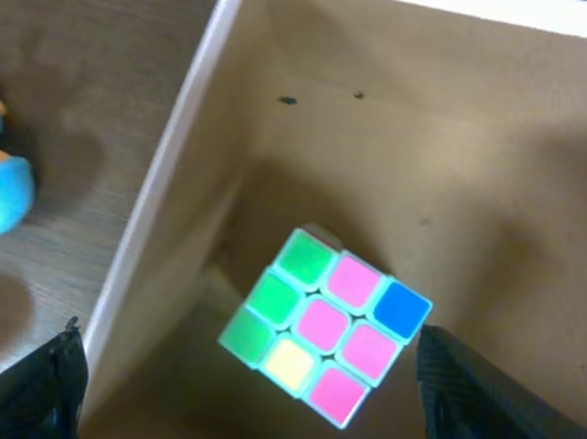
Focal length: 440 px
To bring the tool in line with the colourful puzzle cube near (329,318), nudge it right.
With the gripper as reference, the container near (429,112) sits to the right.
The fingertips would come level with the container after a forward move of fifteen centimetres.
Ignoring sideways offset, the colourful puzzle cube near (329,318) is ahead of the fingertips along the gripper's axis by six centimetres.
